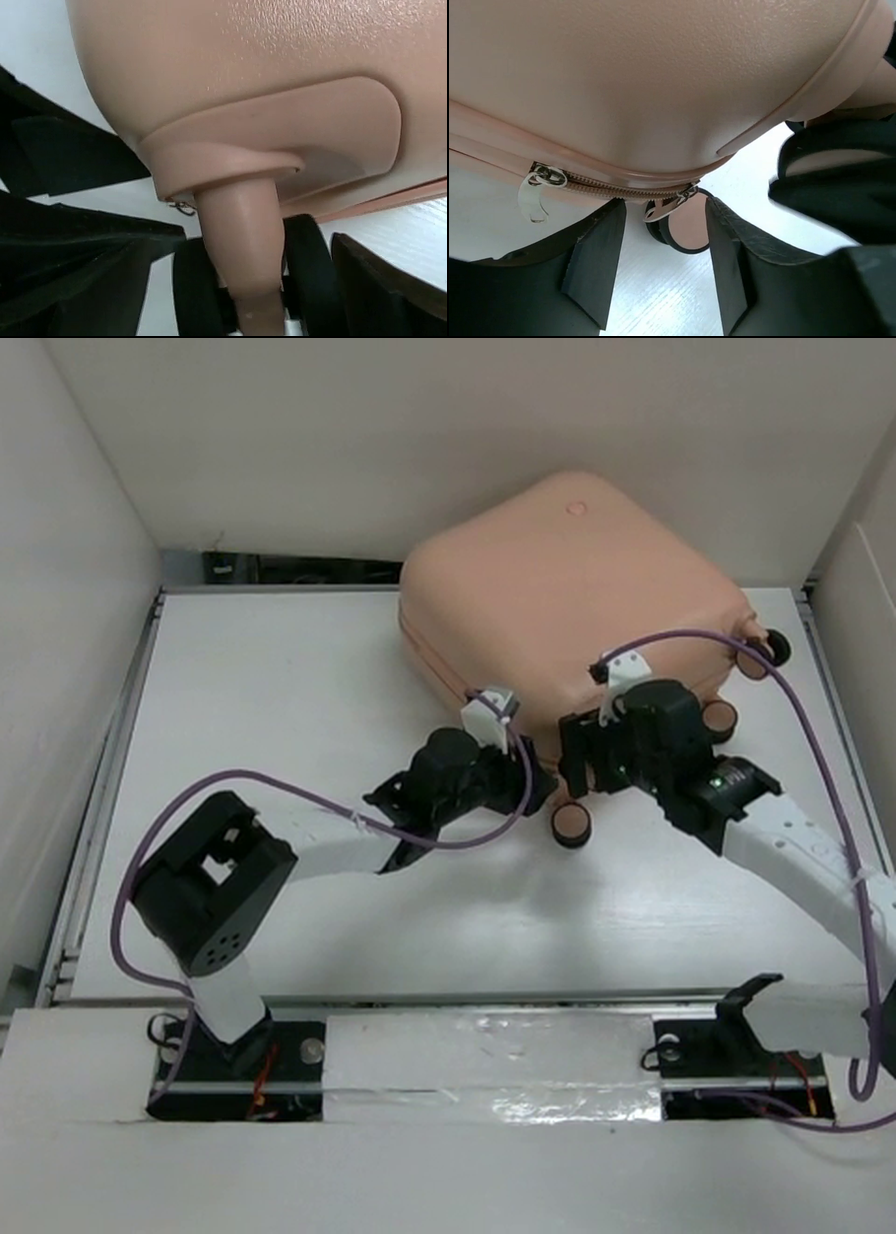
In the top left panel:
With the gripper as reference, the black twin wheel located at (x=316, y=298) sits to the right.
